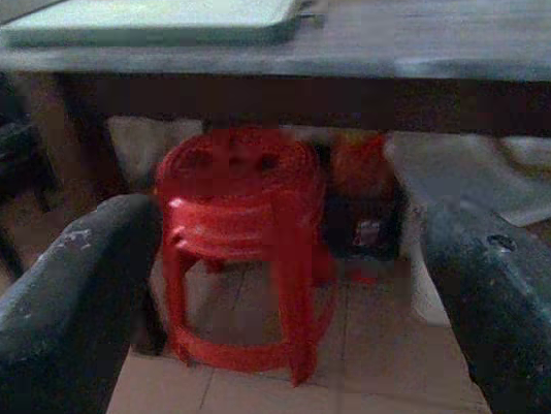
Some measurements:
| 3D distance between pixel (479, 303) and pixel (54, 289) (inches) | 2.8 |
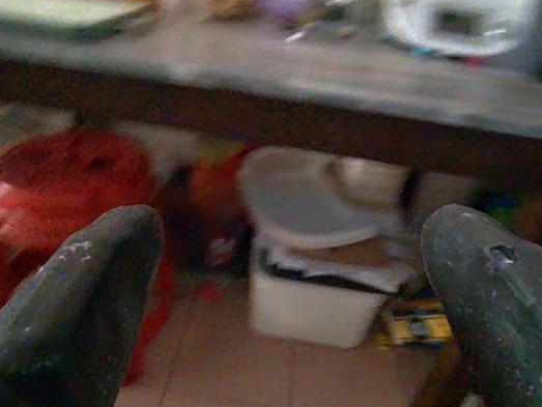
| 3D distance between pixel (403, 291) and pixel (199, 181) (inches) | 22.1 |
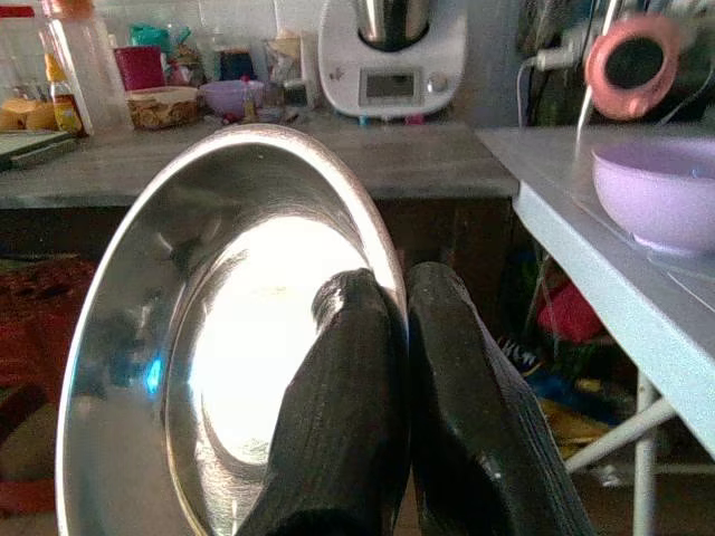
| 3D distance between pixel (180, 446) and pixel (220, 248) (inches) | 3.0 |
